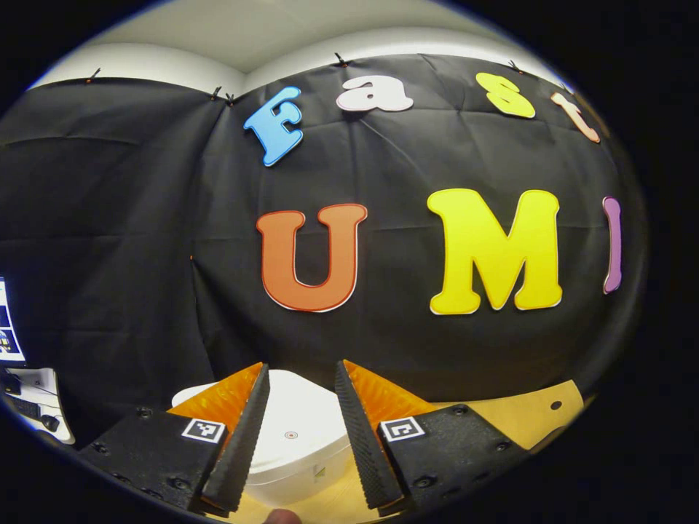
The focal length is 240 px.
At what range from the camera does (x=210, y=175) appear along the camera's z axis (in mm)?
647

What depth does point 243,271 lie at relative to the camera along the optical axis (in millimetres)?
613

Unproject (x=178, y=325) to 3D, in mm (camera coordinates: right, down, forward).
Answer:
(-561, 245, 597)

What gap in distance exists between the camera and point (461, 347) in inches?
17.40

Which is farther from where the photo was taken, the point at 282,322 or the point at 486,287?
the point at 282,322

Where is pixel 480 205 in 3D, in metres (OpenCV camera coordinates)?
(0.282, -0.133, 0.423)

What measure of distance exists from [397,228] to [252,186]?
46.4 centimetres

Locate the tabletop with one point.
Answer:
[528,422]

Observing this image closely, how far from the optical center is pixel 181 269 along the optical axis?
2.032 feet

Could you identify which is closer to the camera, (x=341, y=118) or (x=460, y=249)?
(x=460, y=249)

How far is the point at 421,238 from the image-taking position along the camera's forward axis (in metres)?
0.474

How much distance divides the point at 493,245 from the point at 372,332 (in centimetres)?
34.2

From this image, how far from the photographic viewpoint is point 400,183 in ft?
1.625

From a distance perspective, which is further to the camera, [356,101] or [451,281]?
[356,101]

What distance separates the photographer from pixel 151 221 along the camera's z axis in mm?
527

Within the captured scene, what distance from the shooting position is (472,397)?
46.1 centimetres

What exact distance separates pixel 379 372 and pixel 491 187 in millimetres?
546

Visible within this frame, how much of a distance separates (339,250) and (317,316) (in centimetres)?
18.8
